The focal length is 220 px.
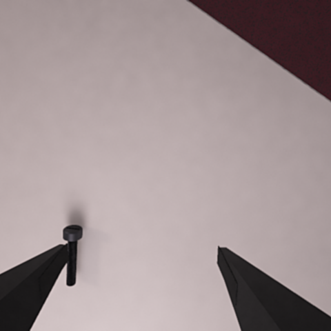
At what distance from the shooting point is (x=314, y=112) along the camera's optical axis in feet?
0.678

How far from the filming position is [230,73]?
0.654 feet

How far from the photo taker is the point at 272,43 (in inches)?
41.48

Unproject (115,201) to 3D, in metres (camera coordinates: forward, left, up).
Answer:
(0.218, 0.051, -0.037)

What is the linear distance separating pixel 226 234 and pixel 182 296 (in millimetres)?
84

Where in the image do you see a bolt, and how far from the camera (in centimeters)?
[72, 238], 20.4 centimeters

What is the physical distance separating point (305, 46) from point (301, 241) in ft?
3.794

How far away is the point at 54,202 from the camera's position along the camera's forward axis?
8.53 inches

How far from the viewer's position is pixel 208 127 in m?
0.207

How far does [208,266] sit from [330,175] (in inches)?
5.75

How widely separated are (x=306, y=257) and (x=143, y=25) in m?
0.273

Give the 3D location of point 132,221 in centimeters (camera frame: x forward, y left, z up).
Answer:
(22.2, 3.4, -5.8)

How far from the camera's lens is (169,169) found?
21.3 cm

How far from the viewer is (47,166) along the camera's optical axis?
0.210m

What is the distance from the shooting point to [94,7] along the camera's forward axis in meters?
0.187
